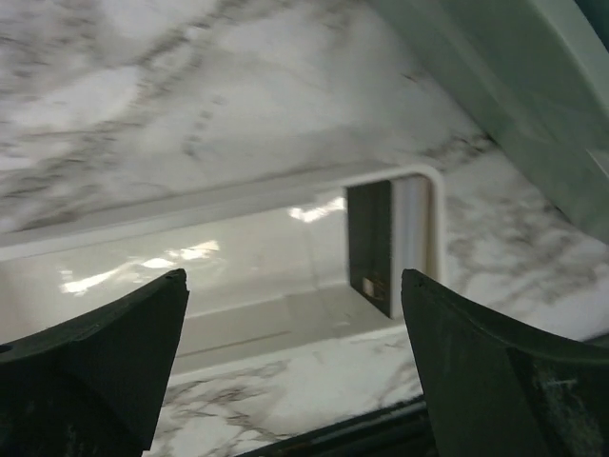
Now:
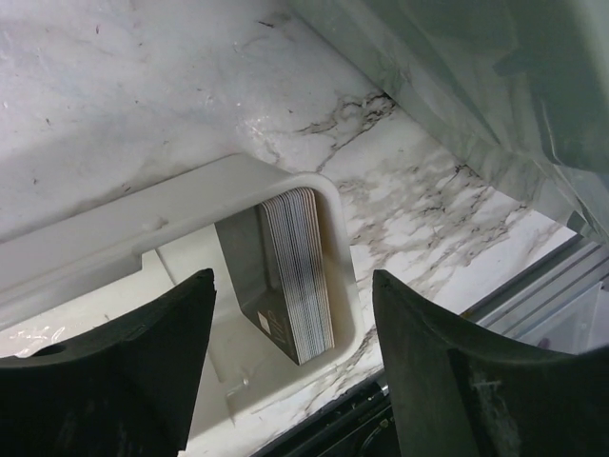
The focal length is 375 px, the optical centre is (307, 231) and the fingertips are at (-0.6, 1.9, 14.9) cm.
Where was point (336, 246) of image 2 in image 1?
[437, 232]
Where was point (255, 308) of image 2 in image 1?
[361, 277]
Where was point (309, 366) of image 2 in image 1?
[399, 320]
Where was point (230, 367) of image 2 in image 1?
[337, 312]
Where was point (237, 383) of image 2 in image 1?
[340, 321]
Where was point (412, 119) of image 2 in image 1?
[508, 159]
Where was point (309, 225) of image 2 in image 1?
[419, 209]
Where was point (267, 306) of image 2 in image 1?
[375, 271]
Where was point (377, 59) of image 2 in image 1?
[486, 108]
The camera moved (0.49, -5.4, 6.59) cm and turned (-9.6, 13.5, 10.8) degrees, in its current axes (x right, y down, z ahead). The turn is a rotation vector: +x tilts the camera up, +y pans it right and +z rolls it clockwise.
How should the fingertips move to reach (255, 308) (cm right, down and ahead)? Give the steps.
In image 1: (361, 277)
Lens distortion: small
Without the rotation = (361, 277) rotated by (9.6, -13.5, -10.8) degrees = (274, 211)
Shift in y = 211 - 308 = -97 px
Pixels from centre = 211 - 231 = -20 px
Depth = (focal length * move down - pixels from centre * move ahead) / shift = (375 * (-5.4) - (-20) * 6.59) / (-97) = (-2025 - (-131.8)) / (-97) = -1893.2 / (-97) = 19.5 cm
Right of the camera = (x - centre x) * depth / focal length = (255 - 307) * 19.5 / 375 = -2.7 cm
Down from the camera = (y - centre y) * depth / focal length = (308 - 231) * 19.5 / 375 = 4.0 cm
Offset = (right, down, depth) - fingertips = (-2.7, 4.0, 19.5) - (-0.6, 1.9, 14.9) = (-2.1, 2.1, 4.6) cm
Is that point where the fingertips would close? no
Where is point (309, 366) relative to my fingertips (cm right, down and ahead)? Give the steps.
In image 1: (399, 320)
Lens distortion: small
Without the rotation = (399, 320) rotated by (9.6, -13.5, -10.8) degrees = (317, 244)
Shift in y = 244 - 366 = -122 px
Pixels from centre = 244 - 231 = 13 px
Depth = (focal length * move down - pixels from centre * move ahead) / shift = (375 * (-5.4) - 13 * 6.59) / (-122) = (-2025 - 85.67) / (-122) = -2110.67 / (-122) = 17.3 cm
Right of the camera = (x - centre x) * depth / focal length = (309 - 307) * 17.3 / 375 = 0.1 cm
Down from the camera = (y - centre y) * depth / focal length = (366 - 231) * 17.3 / 375 = 6.2 cm
Offset = (right, down, depth) - fingertips = (0.1, 6.2, 17.3) - (-0.6, 1.9, 14.9) = (0.7, 4.3, 2.4) cm
Is that point where the fingertips would close? no
